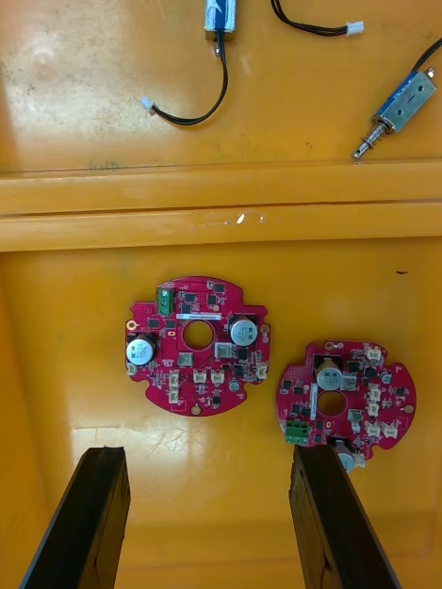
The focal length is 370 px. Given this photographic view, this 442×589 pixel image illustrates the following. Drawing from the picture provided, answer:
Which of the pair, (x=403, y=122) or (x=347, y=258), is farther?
(x=347, y=258)

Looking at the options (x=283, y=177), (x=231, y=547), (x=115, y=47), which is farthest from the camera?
(x=231, y=547)

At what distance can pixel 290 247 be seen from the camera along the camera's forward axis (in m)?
0.230

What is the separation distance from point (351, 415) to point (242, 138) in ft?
0.633

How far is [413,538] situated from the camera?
1.002ft

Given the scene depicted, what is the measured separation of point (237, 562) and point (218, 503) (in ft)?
0.205

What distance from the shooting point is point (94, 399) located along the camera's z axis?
0.848ft

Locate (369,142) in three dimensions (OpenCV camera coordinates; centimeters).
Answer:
(8.3, -8.5, 20.5)

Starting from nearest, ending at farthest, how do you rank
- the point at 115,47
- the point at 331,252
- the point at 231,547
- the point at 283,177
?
the point at 283,177 < the point at 115,47 < the point at 331,252 < the point at 231,547

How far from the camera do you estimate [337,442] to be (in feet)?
0.850

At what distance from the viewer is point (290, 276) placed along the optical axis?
236mm

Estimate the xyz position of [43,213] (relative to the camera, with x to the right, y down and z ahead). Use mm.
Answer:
(-76, -35, 156)

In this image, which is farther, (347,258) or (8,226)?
(347,258)

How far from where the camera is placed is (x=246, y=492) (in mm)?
287

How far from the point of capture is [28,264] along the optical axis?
0.228 m

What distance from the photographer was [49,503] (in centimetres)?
28.6

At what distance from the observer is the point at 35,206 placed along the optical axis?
0.154m

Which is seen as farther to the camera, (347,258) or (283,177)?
(347,258)

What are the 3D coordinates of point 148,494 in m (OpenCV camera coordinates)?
(-0.056, 0.153, 0.285)

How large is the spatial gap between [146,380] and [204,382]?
1.46 inches

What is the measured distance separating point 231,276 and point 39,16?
0.582 ft

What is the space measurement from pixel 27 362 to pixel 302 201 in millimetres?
208

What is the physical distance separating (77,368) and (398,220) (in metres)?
0.213
